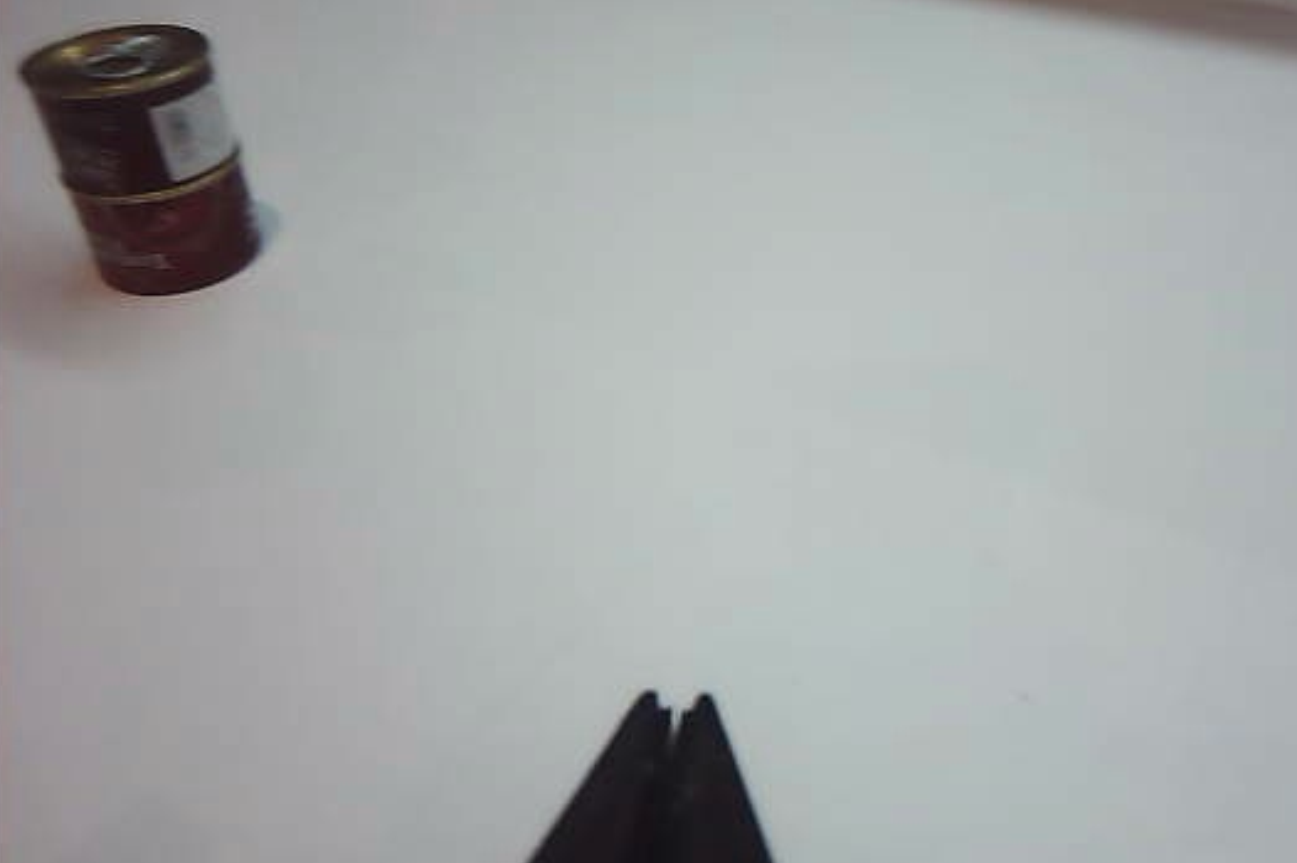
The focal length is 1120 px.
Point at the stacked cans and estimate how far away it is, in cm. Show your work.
Position in the image: (144, 161)
Opposite edges: (105, 28), (182, 291)
Span in the image = sqrt((182 - 105)^2 + (291 - 28)^2) = 274 px
Physical span ≈ 8.7 cm
Distance from the camera = focal length * physical span / span in the image = 1120 * 8.7 / 274 = 35.6 cm
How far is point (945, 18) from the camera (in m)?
0.62
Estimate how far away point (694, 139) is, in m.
0.48
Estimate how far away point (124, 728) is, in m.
0.24
